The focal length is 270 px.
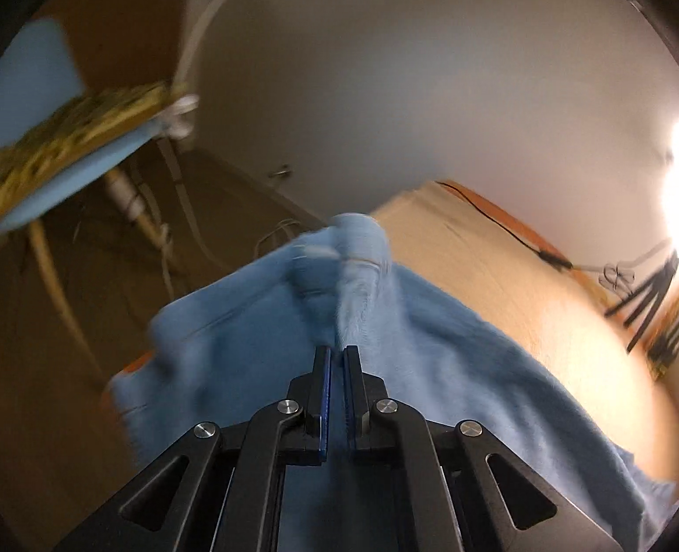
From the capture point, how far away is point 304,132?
67.9 centimetres

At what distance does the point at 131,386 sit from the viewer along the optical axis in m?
0.120

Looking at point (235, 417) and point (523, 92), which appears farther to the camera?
point (523, 92)

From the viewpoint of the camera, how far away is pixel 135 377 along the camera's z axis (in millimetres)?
125

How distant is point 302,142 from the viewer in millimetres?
702

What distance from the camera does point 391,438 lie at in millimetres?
67

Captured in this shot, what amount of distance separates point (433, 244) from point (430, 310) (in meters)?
0.115

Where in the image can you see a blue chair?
(30,82)

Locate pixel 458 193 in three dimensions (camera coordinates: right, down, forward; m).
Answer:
(0.210, -0.147, 0.428)

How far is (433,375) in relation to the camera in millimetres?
167

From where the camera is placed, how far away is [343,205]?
732 mm

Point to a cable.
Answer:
(517,237)

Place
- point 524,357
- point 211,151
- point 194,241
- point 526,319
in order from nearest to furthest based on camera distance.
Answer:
1. point 524,357
2. point 526,319
3. point 194,241
4. point 211,151

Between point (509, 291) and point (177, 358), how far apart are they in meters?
0.317

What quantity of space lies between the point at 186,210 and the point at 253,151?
30.8 cm

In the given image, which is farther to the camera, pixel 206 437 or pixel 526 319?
pixel 526 319

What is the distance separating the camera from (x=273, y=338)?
165mm

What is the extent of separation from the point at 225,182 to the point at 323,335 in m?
0.916

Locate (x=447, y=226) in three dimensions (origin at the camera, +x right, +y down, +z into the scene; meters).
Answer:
(0.141, -0.064, 0.326)
